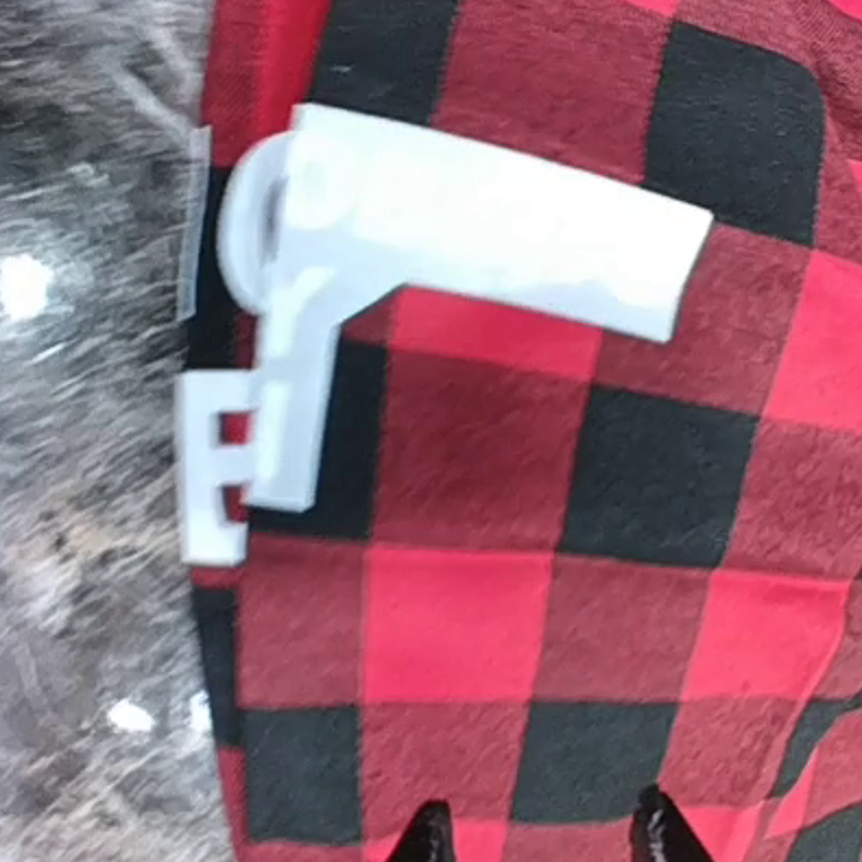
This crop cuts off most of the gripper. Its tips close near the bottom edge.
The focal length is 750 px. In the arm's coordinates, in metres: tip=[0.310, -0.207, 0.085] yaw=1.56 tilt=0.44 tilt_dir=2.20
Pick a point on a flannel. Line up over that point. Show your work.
Flannel: pixel (801, 564)
Where the gripper would land: (439, 654)
Offset right in the picture ~ 0.086 m
Offset up in the picture ~ 0.009 m
Picture right, in the arm's axes = (cos(yaw), sin(yaw)) = (cos(1.56), sin(1.56)) = (0.011, 1.000)
Picture up, in the arm's axes = (-sin(yaw), cos(yaw)) = (-1.000, 0.011)
Move = offset right * picture right + offset up * picture up = 0.086 * (0.011, 1.000) + 0.009 * (-1.000, 0.011) = (-0.008, 0.086) m
New position = tip + move = (0.310, -0.207) + (-0.008, 0.086) = (0.302, -0.121) m
Distance to move = sqrt((-0.008)**2 + 0.086**2) = 0.086 m
Lined up before the move (within 0.02 m)? 0.086 >= 0.02, so no
